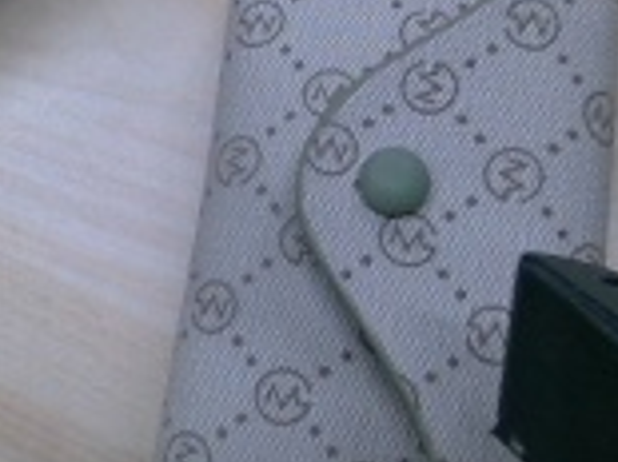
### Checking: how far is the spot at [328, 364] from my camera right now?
Estimated at 135 millimeters.

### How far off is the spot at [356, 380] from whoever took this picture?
That's 134 millimeters.

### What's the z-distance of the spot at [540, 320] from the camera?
Depth: 90 millimeters.

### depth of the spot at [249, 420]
Around 134 millimeters.

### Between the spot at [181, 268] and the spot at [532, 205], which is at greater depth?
That's the spot at [181, 268].

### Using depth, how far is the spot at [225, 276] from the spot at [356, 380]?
26 millimeters or so.

